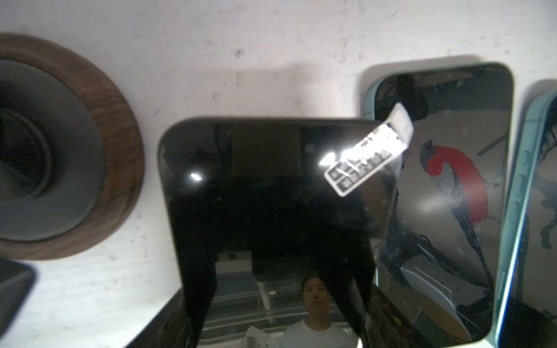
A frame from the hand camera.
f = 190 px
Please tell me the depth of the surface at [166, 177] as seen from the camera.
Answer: ~5.6cm.
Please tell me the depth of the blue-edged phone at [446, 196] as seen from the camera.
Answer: ~10.3cm.
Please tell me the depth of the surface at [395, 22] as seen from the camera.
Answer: ~9.6cm.
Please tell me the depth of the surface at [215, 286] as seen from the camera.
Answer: ~7.2cm.
